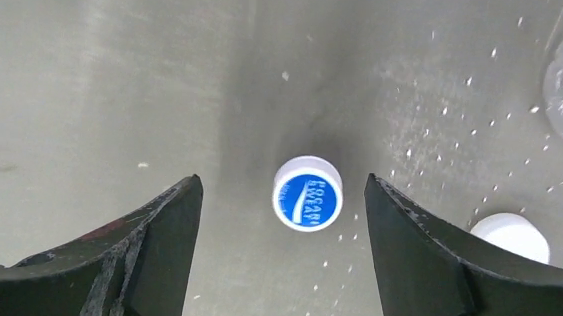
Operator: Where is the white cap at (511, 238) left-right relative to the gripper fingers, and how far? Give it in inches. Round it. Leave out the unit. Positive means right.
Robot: 4
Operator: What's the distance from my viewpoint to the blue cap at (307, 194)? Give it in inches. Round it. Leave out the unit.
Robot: 6
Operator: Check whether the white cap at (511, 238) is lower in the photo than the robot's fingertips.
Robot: yes
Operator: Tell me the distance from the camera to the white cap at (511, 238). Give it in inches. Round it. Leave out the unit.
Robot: 7
